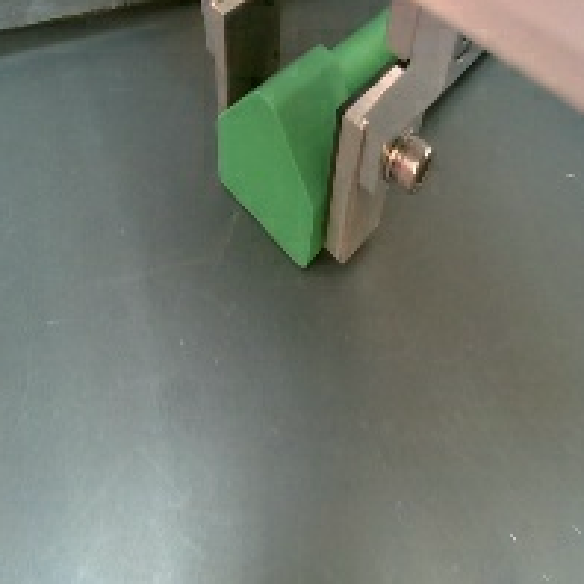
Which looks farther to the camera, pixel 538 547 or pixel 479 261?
pixel 479 261

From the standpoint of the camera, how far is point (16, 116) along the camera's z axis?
0.529 ft

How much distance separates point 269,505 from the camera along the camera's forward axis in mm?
114

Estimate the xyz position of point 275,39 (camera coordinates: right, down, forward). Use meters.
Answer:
(-0.005, -0.058, 0.139)

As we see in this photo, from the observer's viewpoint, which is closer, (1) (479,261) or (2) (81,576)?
(2) (81,576)

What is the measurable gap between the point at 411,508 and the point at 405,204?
75 millimetres

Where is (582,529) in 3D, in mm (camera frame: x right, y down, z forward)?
(71, 44, 118)

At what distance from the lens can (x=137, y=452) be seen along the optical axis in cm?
11.6

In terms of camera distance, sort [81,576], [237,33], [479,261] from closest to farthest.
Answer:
[81,576] < [237,33] < [479,261]

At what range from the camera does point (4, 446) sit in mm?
113

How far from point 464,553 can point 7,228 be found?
148 millimetres

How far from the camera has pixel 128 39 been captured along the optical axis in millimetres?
184

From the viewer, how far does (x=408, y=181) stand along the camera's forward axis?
0.109m

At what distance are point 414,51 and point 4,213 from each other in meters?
0.129

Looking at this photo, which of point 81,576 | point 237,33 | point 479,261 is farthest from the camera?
point 479,261

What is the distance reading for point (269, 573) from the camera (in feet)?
0.353

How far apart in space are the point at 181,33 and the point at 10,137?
0.074m

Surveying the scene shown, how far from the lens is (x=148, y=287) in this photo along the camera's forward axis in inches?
5.36

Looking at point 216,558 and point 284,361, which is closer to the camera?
point 216,558

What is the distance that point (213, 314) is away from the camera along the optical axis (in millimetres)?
134

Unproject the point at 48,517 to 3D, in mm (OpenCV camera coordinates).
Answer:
(-58, 40, 108)

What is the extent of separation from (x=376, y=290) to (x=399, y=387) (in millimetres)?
24
